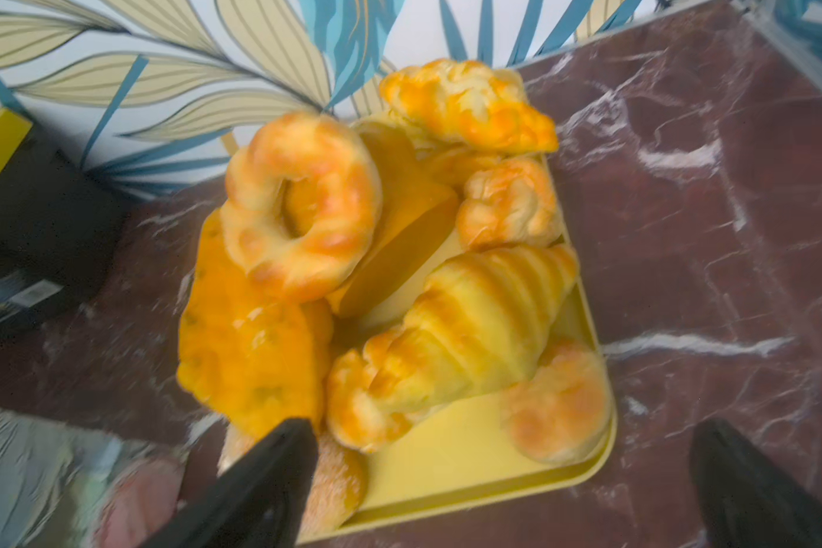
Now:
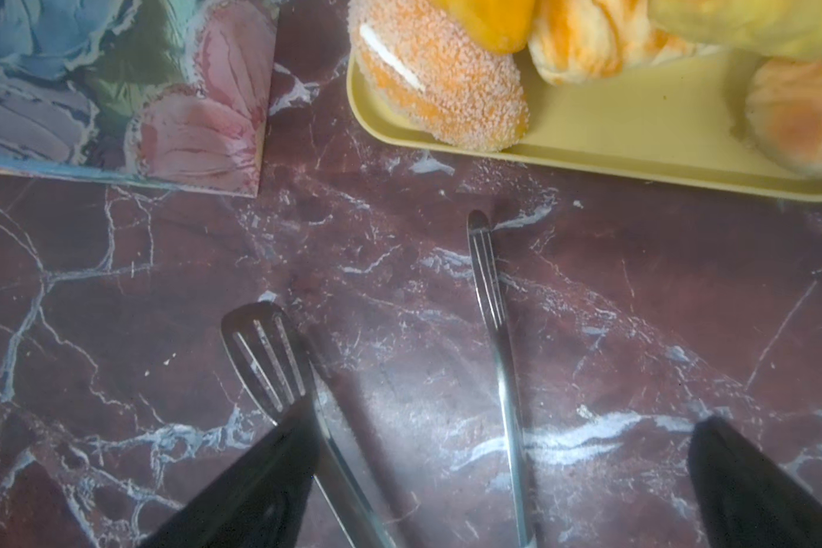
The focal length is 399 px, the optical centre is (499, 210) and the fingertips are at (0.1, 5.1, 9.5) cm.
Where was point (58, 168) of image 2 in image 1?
out of view
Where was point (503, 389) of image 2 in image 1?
out of view
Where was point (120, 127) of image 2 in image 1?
out of view
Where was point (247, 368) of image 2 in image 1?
out of view
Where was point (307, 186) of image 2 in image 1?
out of view
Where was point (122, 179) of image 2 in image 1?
out of view
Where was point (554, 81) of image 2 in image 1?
[367, 451]
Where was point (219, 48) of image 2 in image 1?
[120, 515]
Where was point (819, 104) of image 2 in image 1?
[533, 411]
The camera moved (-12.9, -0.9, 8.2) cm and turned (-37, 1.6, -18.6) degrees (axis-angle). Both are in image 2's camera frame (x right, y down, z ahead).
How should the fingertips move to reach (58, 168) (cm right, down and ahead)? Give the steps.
Match in image 1: out of view, so can't triangulate
Depth by eye ≈ 14.7 cm
Right of the camera ≈ -16.3 cm
Down from the camera ≈ -1.4 cm
Offset = (right, down, depth) - fingertips = (-16.3, -1.4, 14.7) - (0.1, 5.1, 9.5) = (-16.4, -6.5, 5.2) cm
Is that point where the fingertips would close? no
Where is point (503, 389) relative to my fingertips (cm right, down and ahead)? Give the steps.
Match in image 1: out of view, so can't triangulate
Depth by eye ≈ 21.3 cm
Right of the camera ≈ 0.2 cm
Down from the camera ≈ 8.9 cm
Offset = (right, down, depth) - fingertips = (0.2, 8.9, 21.3) - (0.1, 5.1, 9.5) = (0.1, 3.8, 11.8) cm
Is that point where the fingertips would close? no
